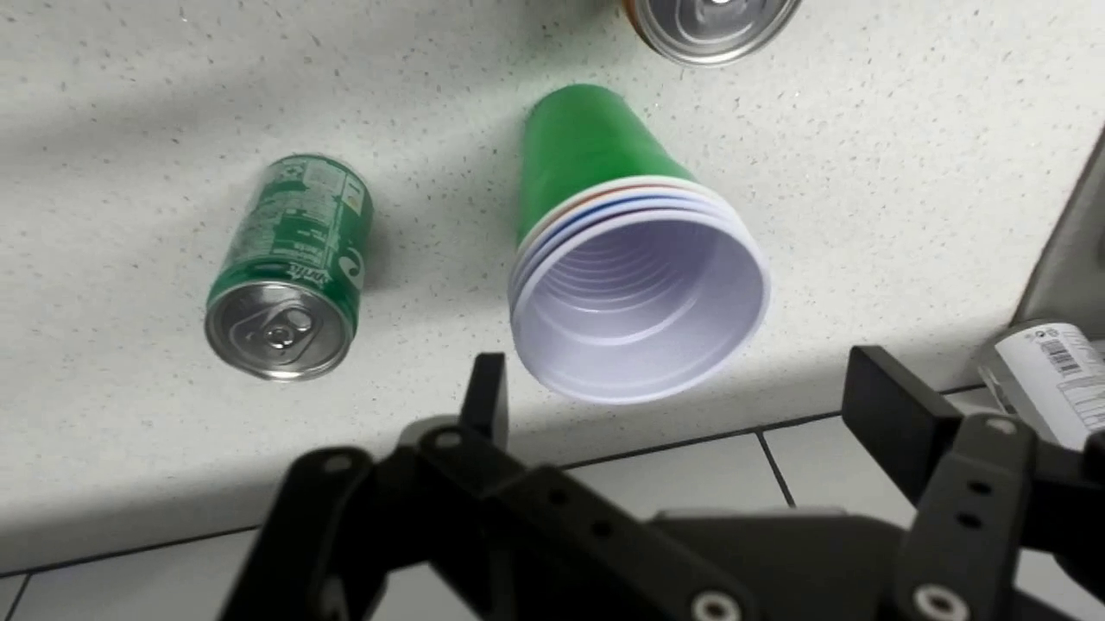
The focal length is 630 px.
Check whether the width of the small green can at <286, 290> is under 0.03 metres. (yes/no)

no

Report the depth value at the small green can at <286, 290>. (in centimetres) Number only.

24.4

